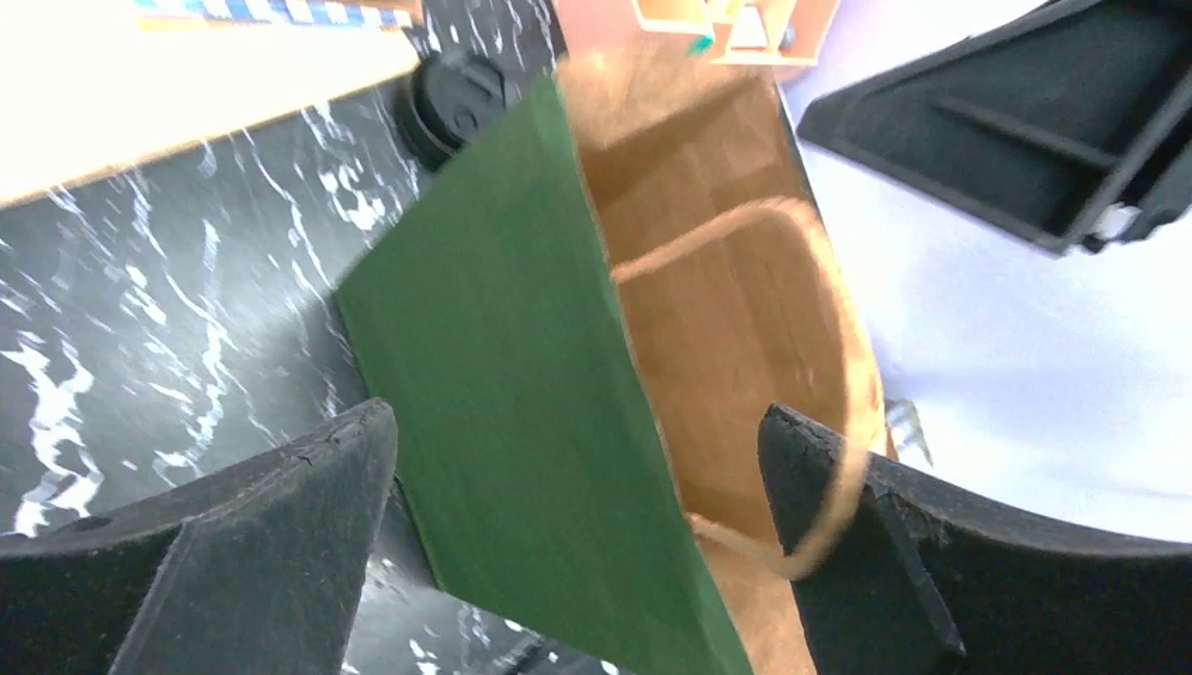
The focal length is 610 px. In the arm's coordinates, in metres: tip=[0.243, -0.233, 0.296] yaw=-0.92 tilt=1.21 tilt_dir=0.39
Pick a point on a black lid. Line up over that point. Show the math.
Black lid: at (453, 94)
Spot straight below the gripper: (328, 463)
Gap right in the image ≈ 0.046 m
Gap up in the image ≈ 0.249 m
Image right, in the arm's axes = (cos(yaw), sin(yaw)) = (cos(-0.92), sin(-0.92)) = (0.606, -0.796)
Image up, in the arm's axes = (-sin(yaw), cos(yaw)) = (0.796, 0.606)
Move = gap right · image right + gap up · image up = 0.046 · (0.606, -0.796) + 0.249 · (0.796, 0.606) = (0.226, 0.114) m
Target = tip + move = (0.243, -0.233) + (0.226, 0.114) = (0.469, -0.119) m
Distance to move = √(0.226² + 0.114²) = 0.253 m
Lined up before the move (within 0.02 m)? 0.253 ≥ 0.02, so no
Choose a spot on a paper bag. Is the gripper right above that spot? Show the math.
Paper bag: at (577, 551)
Spot straight below the gripper: (328, 463)
Gap right in the image ≈ 0.052 m
Gap up in the image ≈ -0.039 m
Image right, in the arm's axes = (cos(yaw), sin(yaw)) = (cos(-0.92), sin(-0.92)) = (0.606, -0.796)
Image up, in the arm's axes = (-sin(yaw), cos(yaw)) = (0.796, 0.606)
Move = gap right · image right + gap up · image up = 0.052 · (0.606, -0.796) + (-0.039) · (0.796, 0.606) = (0.000, -0.065) m
Target = tip + move = (0.243, -0.233) + (0.000, -0.065) = (0.243, -0.298) m
Distance to move = √(0.000² + (-0.065)²) = 0.065 m
Lined up (within 0.02 m)? 0.065 ≥ 0.02, so no
